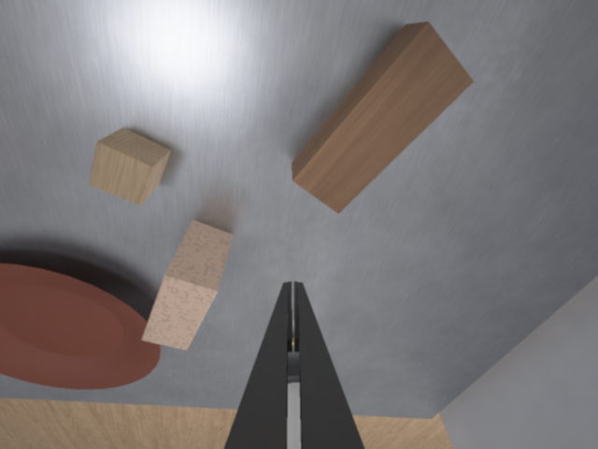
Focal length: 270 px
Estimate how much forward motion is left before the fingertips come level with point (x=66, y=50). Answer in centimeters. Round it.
Roughly 13 cm ahead of the tips.
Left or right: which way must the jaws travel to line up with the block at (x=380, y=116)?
I'd say right.
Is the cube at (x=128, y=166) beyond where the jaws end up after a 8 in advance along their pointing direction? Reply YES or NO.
NO
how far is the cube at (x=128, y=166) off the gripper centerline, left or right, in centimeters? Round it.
Roughly 12 cm left.
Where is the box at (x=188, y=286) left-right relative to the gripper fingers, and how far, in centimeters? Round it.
Something like 8 cm left.
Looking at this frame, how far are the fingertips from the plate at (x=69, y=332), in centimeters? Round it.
Looks like 38 cm.
